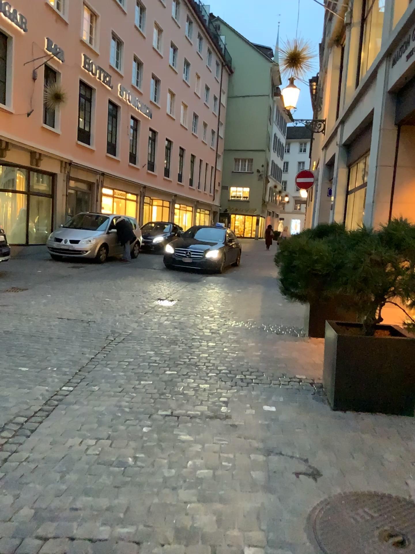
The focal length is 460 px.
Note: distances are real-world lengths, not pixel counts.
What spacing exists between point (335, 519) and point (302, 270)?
1.83 metres

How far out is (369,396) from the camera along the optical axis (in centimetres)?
346

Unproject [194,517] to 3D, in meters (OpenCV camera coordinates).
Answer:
(-0.06, 1.13, 2.11)

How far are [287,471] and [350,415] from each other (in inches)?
40.6

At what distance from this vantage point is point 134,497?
223cm

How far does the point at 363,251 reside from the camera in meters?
3.27

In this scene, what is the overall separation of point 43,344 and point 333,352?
299cm

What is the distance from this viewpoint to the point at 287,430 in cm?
307

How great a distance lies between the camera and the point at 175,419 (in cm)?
317

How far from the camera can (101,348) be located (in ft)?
16.0

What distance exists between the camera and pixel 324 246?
3369mm

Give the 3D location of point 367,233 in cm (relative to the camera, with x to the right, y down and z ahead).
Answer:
(123, -28, 352)

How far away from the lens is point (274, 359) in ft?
15.7

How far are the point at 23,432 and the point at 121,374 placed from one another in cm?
129

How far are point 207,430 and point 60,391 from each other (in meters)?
1.28

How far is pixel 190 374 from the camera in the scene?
4199mm

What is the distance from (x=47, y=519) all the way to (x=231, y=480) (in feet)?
3.02

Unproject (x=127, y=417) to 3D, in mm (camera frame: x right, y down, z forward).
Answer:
(-546, 1012, 3166)
